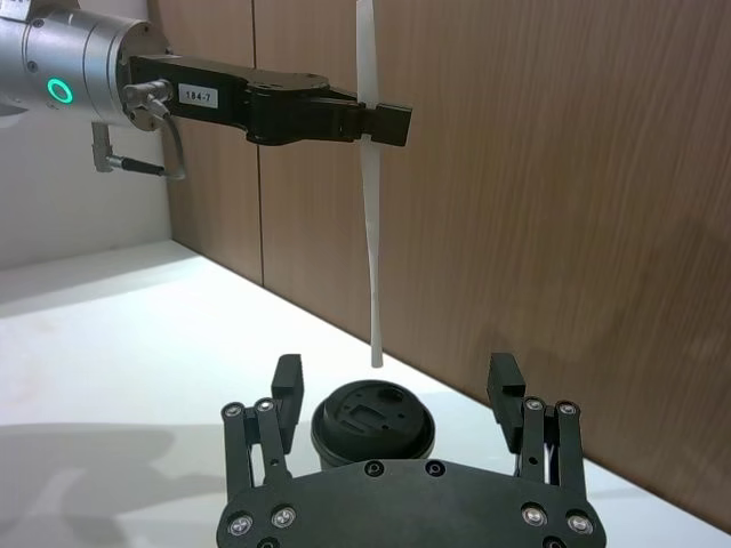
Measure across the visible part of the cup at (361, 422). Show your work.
True size ≈ 8.8 cm
Endpoints: (312, 427), (431, 415)
Size in the image = √((431 − 312)² + (427 − 415)²) = 120 px
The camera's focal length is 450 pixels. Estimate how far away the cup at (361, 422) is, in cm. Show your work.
Distance = focal length × true size / size in the image = 450 × 8.8 / 120 = 33.0 cm
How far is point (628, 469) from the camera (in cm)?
41.0
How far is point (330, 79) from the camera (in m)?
0.551
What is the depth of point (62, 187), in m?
0.861
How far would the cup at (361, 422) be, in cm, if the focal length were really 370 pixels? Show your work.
Distance = focal length × true size / size in the image = 370 × 8.8 / 120 = 27.1 cm
